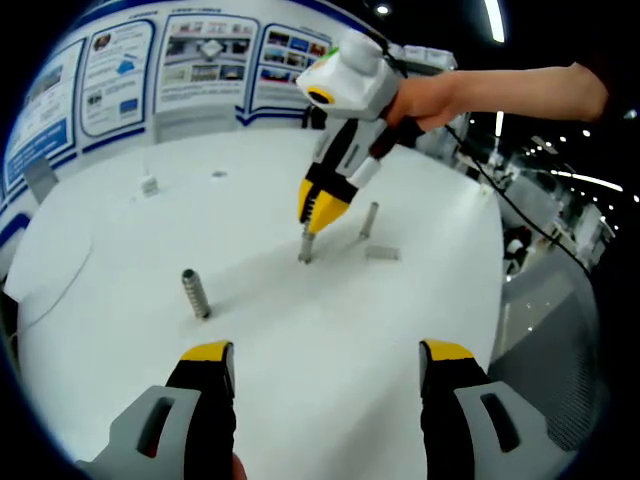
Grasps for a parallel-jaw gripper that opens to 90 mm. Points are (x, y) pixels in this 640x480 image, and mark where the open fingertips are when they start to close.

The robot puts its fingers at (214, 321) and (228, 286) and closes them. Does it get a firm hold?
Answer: No

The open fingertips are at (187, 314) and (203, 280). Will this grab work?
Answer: Yes

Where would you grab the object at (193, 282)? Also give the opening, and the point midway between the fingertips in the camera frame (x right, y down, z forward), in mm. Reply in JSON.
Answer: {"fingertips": [[190, 322], [205, 275]], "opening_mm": 52, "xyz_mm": [-110, 46, 159]}

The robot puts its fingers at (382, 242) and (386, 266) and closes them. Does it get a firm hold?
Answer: No

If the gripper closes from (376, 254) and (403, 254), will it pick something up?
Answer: No

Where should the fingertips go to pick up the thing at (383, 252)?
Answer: [[383, 244], [398, 265]]

